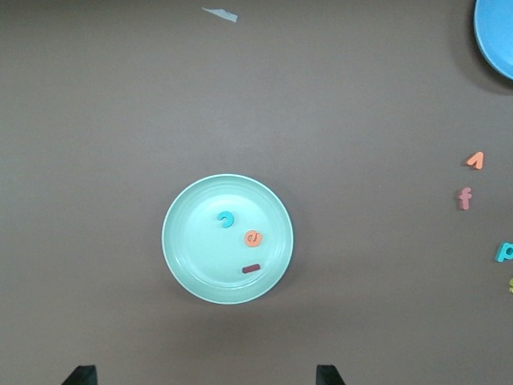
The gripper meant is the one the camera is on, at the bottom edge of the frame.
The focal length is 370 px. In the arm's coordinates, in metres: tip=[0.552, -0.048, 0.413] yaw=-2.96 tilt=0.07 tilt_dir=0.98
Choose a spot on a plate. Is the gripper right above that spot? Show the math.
Plate: pixel (226, 228)
Spot straight below the gripper: (238, 236)
Offset right in the image ≈ -0.017 m
Offset up in the image ≈ 0.012 m
Image right, in the arm's axes = (cos(yaw), sin(yaw)) = (cos(-2.96), sin(-2.96)) = (-0.984, -0.181)
Image up, in the arm's axes = (-sin(yaw), cos(yaw)) = (0.181, -0.984)
Move = offset right * image right + offset up * image up = -0.017 * (-0.984, -0.181) + 0.012 * (0.181, -0.984) = (0.019, -0.009) m
New position = tip + move = (0.552, -0.048) + (0.019, -0.009) = (0.571, -0.057) m
Length of the move = sqrt(0.019^2 + (-0.009)^2) = 0.021 m
Lined up (within 0.02 m)? 0.021 >= 0.02, so no
